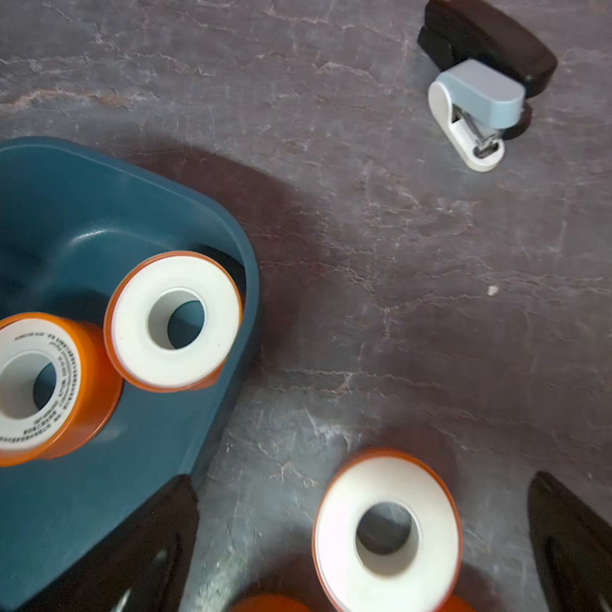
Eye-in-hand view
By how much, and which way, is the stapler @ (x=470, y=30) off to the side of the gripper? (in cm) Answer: 7.1 cm right
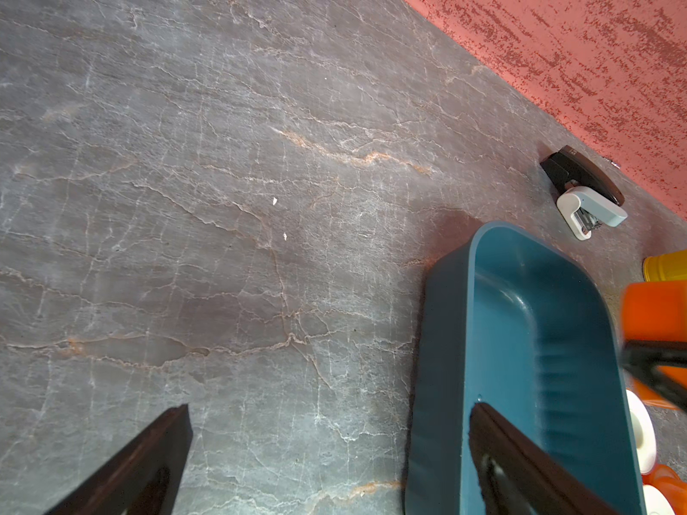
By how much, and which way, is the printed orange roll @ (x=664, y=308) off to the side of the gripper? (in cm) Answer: 18.2 cm right
